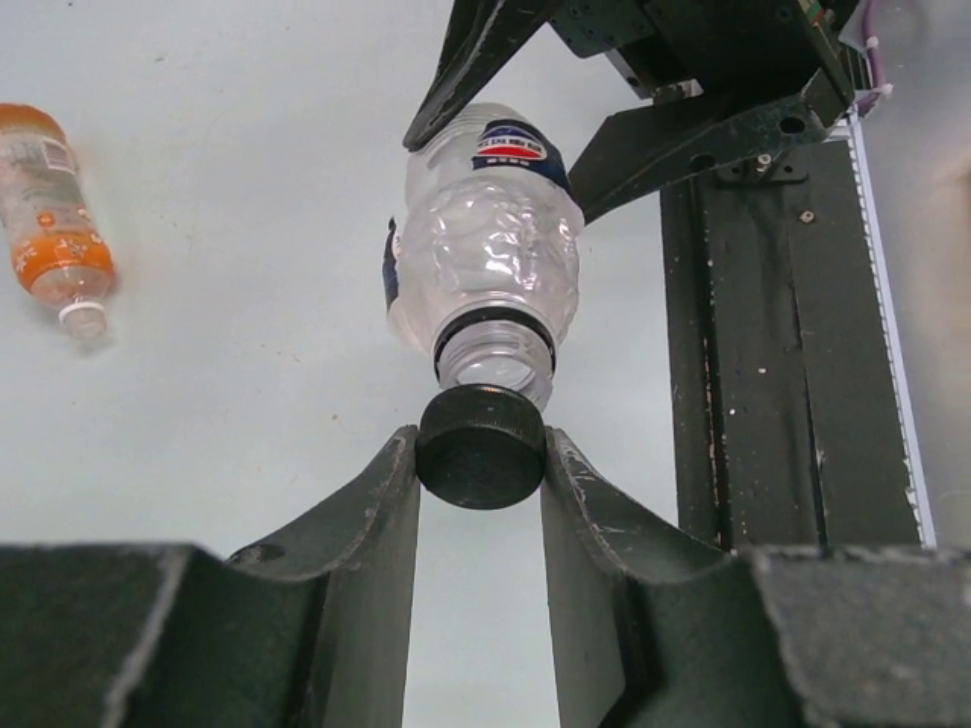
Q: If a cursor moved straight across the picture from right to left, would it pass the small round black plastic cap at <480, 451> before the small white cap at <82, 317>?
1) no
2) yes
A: 2) yes
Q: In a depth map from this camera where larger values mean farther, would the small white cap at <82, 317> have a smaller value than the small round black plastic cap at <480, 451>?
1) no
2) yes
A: 1) no
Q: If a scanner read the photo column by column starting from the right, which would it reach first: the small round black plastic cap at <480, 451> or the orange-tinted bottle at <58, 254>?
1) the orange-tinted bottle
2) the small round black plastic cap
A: 2) the small round black plastic cap
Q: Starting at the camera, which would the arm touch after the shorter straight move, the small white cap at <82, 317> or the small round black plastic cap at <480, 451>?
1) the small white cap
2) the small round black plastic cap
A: 2) the small round black plastic cap
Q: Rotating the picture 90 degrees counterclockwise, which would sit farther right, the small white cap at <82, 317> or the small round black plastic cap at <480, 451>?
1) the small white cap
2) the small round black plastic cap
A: 2) the small round black plastic cap
